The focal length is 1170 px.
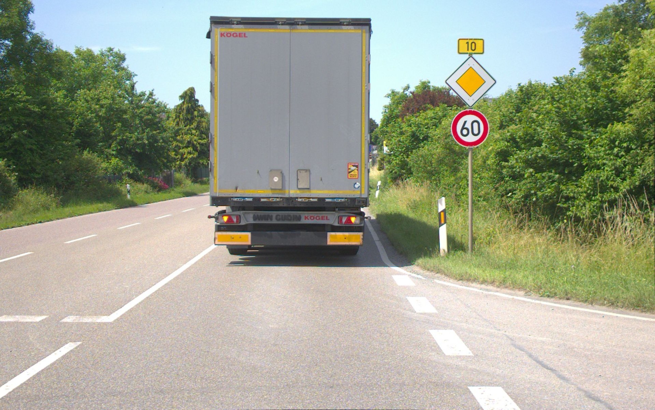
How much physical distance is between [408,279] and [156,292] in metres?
3.84

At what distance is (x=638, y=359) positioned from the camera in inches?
381

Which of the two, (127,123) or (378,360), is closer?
(378,360)

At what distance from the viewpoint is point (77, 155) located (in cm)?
4869

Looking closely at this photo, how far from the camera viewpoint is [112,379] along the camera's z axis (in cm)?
872

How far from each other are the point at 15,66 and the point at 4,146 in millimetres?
6184

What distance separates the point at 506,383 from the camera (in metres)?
8.60

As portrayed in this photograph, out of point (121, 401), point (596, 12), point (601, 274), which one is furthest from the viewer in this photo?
point (596, 12)

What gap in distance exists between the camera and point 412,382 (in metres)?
8.59

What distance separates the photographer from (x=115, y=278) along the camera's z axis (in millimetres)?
16649

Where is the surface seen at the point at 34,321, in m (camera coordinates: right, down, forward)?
(-2.96, 1.22, 11.90)

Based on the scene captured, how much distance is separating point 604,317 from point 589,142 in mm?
11919

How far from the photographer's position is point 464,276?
54.3ft

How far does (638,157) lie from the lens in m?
23.0

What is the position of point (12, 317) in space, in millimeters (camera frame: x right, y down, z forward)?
(-3273, 1218, 12243)

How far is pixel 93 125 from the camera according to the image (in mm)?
55134

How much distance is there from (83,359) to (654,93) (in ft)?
49.3

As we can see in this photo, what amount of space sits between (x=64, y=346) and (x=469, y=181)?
106 ft

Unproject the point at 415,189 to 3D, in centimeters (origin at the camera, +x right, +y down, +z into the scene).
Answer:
(404, -49, 5258)

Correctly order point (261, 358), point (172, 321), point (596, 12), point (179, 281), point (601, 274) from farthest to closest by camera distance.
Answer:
point (596, 12), point (179, 281), point (601, 274), point (172, 321), point (261, 358)

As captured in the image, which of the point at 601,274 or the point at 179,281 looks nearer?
the point at 601,274

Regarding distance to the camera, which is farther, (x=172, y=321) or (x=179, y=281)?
(x=179, y=281)

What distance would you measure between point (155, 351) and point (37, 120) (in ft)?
130
